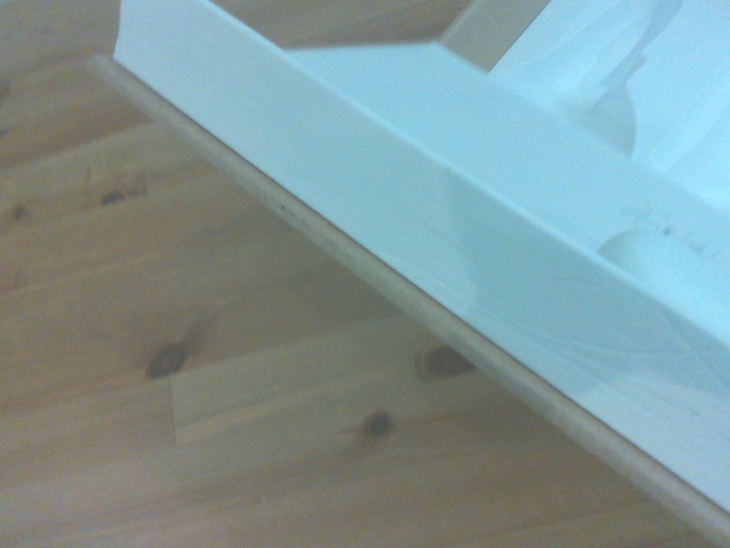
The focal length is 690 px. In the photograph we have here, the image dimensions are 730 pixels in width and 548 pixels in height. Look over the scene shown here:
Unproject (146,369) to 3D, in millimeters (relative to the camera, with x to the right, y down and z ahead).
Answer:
(-150, 66, 477)

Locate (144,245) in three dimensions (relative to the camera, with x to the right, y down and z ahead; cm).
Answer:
(-16.2, -2.1, 51.1)

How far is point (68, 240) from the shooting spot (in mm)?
527

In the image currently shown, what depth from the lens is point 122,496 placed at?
45.2 centimetres

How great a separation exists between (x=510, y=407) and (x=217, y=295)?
0.698 feet

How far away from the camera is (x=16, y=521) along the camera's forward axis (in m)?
0.46

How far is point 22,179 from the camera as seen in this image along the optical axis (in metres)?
0.56

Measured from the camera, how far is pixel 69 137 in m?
0.56

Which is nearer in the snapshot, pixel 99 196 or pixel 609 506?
pixel 609 506

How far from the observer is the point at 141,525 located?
17.46 inches

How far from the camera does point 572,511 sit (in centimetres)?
38.9

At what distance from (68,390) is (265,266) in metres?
0.16

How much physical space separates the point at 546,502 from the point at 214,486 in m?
0.20

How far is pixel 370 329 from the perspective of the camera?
45.1cm

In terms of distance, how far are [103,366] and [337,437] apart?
177 millimetres

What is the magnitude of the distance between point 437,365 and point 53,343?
0.28 meters

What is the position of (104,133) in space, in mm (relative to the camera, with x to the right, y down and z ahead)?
(-206, -112, 555)

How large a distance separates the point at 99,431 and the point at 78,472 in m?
0.03

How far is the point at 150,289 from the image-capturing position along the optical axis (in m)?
0.50
